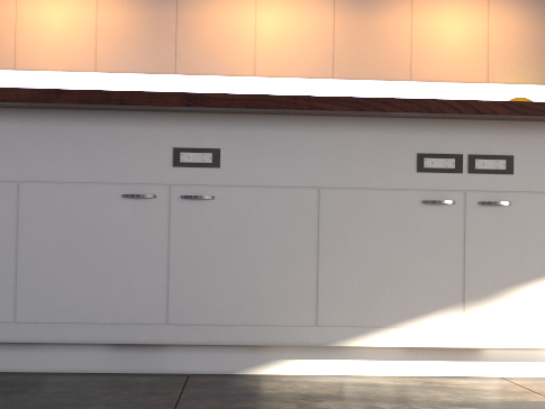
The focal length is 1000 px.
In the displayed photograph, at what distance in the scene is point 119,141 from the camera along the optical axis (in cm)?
346

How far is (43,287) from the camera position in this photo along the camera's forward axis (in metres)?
3.42

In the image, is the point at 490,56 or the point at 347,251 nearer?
the point at 347,251

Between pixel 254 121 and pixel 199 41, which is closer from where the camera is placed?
pixel 254 121

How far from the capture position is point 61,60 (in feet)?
20.1

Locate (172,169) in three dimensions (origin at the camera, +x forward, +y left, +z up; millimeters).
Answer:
(3460, 346, 122)

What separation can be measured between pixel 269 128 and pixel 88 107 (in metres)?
0.62

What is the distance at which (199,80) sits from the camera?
640 centimetres

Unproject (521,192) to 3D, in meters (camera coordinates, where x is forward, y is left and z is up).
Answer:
(3.50, -0.88, 0.04)

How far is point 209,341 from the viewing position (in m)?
3.43

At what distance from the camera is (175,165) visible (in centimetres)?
346

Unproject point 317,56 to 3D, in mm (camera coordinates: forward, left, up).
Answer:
(6193, -279, 914)

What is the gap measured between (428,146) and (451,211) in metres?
0.24

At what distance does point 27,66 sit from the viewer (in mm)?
6125

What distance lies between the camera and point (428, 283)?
136 inches

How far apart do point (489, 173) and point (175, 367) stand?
1296mm

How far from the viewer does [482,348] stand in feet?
11.6

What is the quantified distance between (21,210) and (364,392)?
4.37 feet

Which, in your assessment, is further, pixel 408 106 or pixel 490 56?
pixel 490 56

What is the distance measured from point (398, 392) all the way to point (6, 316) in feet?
4.47

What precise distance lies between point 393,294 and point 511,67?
320 cm
